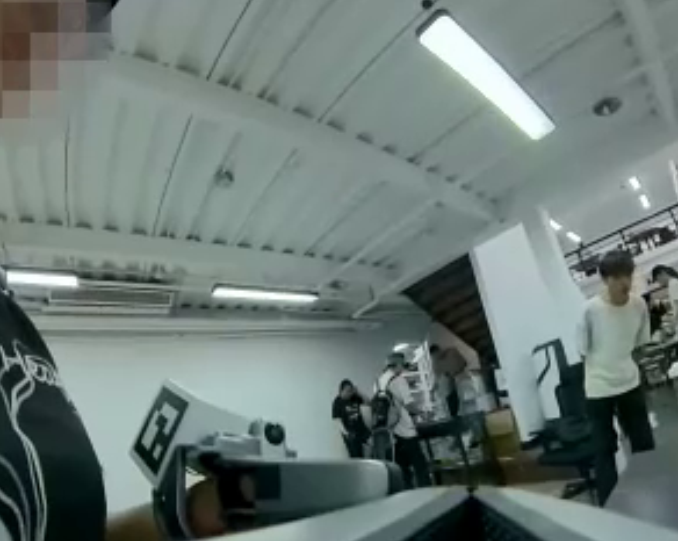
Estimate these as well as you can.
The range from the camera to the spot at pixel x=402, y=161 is 259 centimetres.
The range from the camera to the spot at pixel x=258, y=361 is 447 centimetres.
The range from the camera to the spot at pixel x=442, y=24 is 133 centimetres.
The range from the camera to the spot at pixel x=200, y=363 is 416 centimetres.
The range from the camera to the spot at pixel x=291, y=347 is 469 centimetres.
